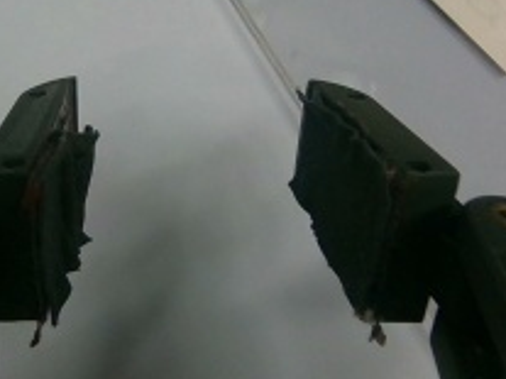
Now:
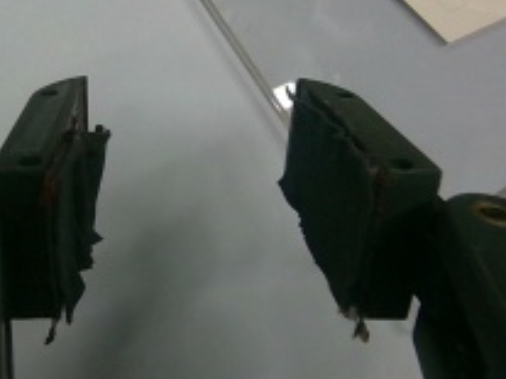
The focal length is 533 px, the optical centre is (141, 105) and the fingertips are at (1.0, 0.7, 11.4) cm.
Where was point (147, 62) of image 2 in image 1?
[170, 64]
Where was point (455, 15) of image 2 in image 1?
out of view
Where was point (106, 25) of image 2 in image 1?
[127, 26]
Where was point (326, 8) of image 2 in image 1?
[370, 25]
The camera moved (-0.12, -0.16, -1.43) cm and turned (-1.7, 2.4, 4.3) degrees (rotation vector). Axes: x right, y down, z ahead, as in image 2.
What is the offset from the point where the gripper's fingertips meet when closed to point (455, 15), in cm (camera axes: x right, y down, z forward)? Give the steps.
Match in image 1: out of view, so can't triangulate
Estimated depth ≈ 17.7 cm
Right of the camera = (x - centre x) · depth / focal length = (455 - 141) · 17.7 / 533 = 10.4 cm
Down from the camera = (y - centre y) · depth / focal length = (15 - 105) · 17.7 / 533 = -3.0 cm
Offset = (right, down, depth) - fingertips = (10.4, -3.0, 17.7) - (1.0, 0.7, 11.4) = (9.4, -3.7, 6.3) cm
Between the fingers? no
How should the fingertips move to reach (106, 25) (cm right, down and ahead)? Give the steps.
Match in image 1: (127, 26)
Lens distortion: small
Corrected for the turn = (127, 26) rotated by (1.7, -2.4, -4.3) degrees = (98, 12)
Parallax in y = 12 - 25 = -13 px
Pixels from centre = 12 - 105 = -93 px
Depth = (focal length · move down - pixels from centre · move ahead) / parallax = (533 · (-0.16) - (-93) · (-1.43)) / (-13) = (-85.28 - 132.99) / (-13) = -218.27 / (-13) = 16.8 cm
Right of the camera = (x - centre x) · depth / focal length = (106 - 141) · 16.8 / 533 = -1.1 cm
Down from the camera = (y - centre y) · depth / focal length = (25 - 105) · 16.8 / 533 = -2.5 cm
Offset = (right, down, depth) - fingertips = (-1.1, -2.5, 16.8) - (1.0, 0.7, 11.4) = (-2.1, -3.2, 5.4) cm
Between the fingers? no
